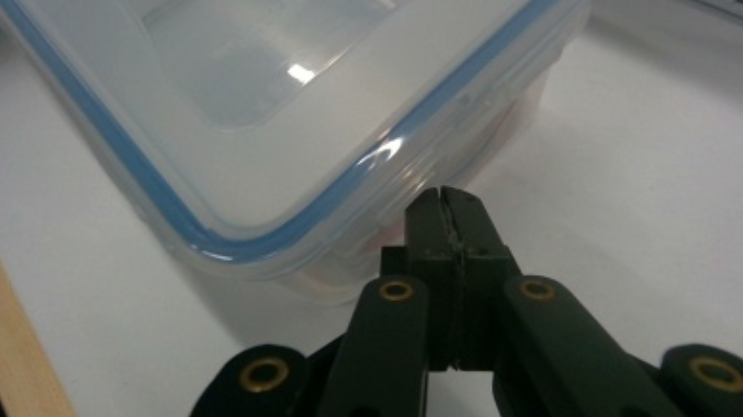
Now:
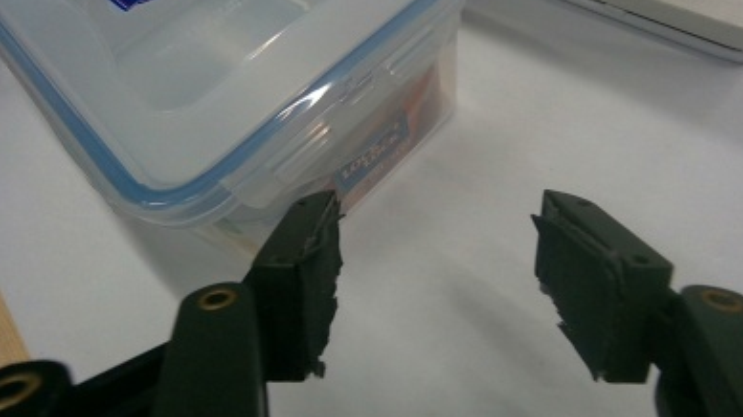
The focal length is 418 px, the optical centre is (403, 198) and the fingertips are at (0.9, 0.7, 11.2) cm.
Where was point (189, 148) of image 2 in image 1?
[262, 181]
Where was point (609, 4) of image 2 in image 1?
out of view
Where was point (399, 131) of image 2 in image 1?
[486, 145]
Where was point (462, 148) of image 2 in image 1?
[545, 158]
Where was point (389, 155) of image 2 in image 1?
[470, 170]
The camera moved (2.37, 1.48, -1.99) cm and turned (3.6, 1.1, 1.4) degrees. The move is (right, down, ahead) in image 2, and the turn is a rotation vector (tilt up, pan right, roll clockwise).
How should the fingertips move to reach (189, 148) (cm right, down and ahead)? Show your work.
Match in image 1: (262, 181)
Lens distortion: small
Corrected for the turn = (262, 181) rotated by (-3.6, -1.1, -1.4) degrees = (253, 211)
Disparity in x = 253 - 189 = 64 px
Pixels from centre = 253 - 403 = -150 px
Depth = (focal length · move right - pixels from centre · move ahead) / disparity = (418 · 2.37 - (-150) · (-1.99)) / 64 = (990.66 - 298.5) / 64 = 692.16 / 64 = 10.8 cm
Right of the camera = (x - centre x) · depth / focal length = (189 - 403) · 10.8 / 418 = -5.5 cm
Down from the camera = (y - centre y) · depth / focal length = (148 - 198) · 10.8 / 418 = -1.3 cm
Offset = (right, down, depth) - fingertips = (-5.5, -1.3, 10.8) - (0.9, 0.7, 11.2) = (-6.4, -2.0, -0.4) cm
Between the fingers? no
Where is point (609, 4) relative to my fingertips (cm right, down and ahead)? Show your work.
Match in image 1: out of view, so can't triangulate
Estimated depth ≈ 19.3 cm
Right of the camera ≈ 9.6 cm
Down from the camera ≈ -9.1 cm
Offset = (right, down, depth) - fingertips = (9.6, -9.1, 19.3) - (0.9, 0.7, 11.2) = (8.7, -9.8, 8.1) cm
Between the fingers? no
